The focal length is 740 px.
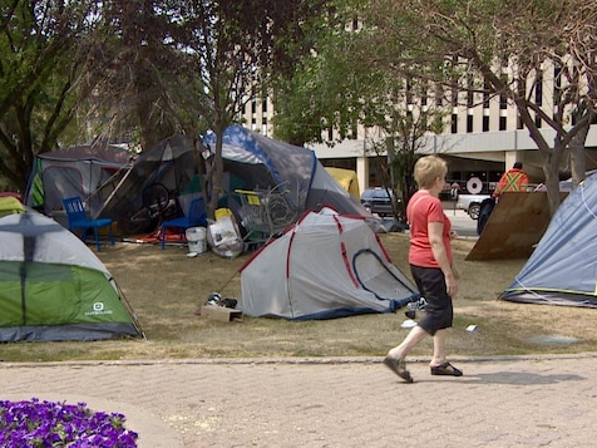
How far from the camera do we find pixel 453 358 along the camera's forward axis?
6.56m

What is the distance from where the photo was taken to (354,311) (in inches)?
344

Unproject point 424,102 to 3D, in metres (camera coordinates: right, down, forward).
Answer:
(3.04, -2.93, 17.99)

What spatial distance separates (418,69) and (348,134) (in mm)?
11471

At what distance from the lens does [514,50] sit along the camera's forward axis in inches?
455

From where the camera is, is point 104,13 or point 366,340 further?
point 104,13

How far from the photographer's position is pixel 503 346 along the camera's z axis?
7.11 metres

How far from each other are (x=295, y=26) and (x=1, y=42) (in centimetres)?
855

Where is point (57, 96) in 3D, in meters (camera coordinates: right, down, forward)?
(-7.62, -4.04, 23.18)

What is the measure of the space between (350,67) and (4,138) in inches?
497

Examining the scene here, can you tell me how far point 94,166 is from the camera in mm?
17924

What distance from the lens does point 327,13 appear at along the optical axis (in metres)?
15.7

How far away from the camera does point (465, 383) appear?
5.75 meters

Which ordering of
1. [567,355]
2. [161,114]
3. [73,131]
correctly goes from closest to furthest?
1. [567,355]
2. [161,114]
3. [73,131]

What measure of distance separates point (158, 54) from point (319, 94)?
5.96 meters

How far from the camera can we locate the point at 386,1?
11889mm

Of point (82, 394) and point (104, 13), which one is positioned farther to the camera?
point (104, 13)

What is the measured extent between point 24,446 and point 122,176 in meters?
13.0

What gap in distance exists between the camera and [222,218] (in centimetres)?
1398

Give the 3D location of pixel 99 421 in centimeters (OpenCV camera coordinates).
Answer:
(-117, 116, 433)

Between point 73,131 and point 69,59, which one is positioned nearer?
point 69,59

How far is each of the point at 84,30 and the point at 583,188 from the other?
1041 centimetres

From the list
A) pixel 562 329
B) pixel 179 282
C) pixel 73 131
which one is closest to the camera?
pixel 562 329
